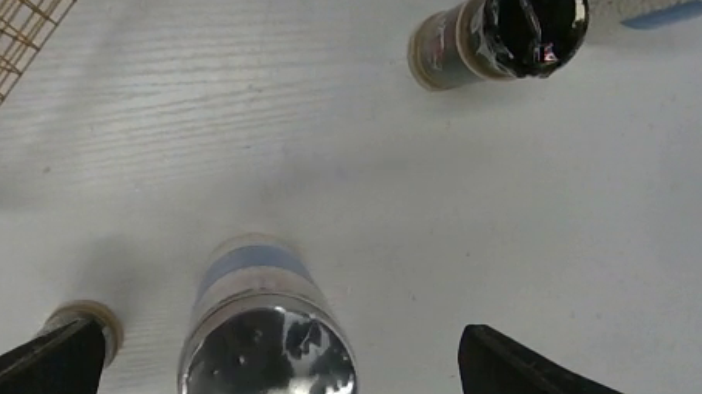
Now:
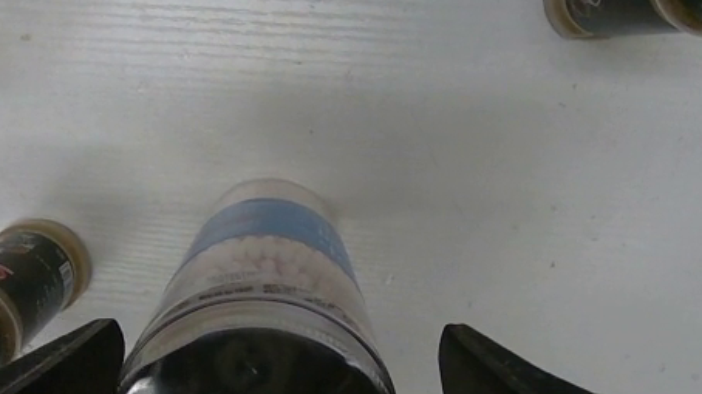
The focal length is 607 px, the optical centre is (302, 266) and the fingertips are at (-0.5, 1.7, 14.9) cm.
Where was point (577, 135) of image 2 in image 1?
[458, 157]
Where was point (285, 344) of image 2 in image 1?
[276, 317]
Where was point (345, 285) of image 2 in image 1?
[311, 289]
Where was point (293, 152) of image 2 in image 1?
[256, 212]
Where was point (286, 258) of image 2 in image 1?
[267, 277]
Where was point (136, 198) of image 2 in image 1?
[147, 269]
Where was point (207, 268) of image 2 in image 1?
[217, 292]
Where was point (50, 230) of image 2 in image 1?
[87, 307]
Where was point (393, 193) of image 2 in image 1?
[336, 227]
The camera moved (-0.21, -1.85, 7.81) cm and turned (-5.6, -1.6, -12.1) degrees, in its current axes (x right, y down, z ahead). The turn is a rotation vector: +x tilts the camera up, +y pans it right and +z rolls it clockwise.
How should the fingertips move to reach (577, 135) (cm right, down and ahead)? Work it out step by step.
In image 1: (458, 157)
Lens distortion: small
With the camera's turn undone = (458, 157) rotated by (5.6, 1.6, 12.1) degrees = (506, 132)
Disparity in x = 506 - 577 = -71 px
Pixels from centre = 506 - 302 = 204 px
Depth = (focal length × move right - pixels from centre × move ahead) / disparity = (607 × (-0.21) - 204 × 7.81) / (-71) = (-127.47 - 1593.24) / (-71) = -1720.71 / (-71) = 24.2 cm
Right of the camera ≈ 11.1 cm
Down from the camera ≈ -5.3 cm
Offset = (right, down, depth) - fingertips = (11.1, -5.3, 24.2) - (-0.5, 1.7, 14.9) = (11.6, -7.0, 9.3) cm
Is that point where the fingertips would close? no
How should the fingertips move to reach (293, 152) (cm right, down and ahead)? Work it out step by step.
In image 1: (256, 212)
Lens distortion: small
With the camera's turn undone = (256, 212) rotated by (5.6, 1.6, 12.1) degrees = (291, 145)
Disparity in y = 145 - 152 = -7 px, too small to triangulate
Estimated depth ≈ 24.2 cm
Right of the camera = (x - centre x) × depth / focal length = (293 - 302) × 24.2 / 607 = -0.4 cm
Down from the camera = (y - centre y) × depth / focal length = (152 - 266) × 24.2 / 607 = -4.5 cm
Offset = (right, down, depth) - fingertips = (-0.4, -4.5, 24.2) - (-0.5, 1.7, 14.9) = (0.1, -6.2, 9.3) cm
Is that point where the fingertips would close? no
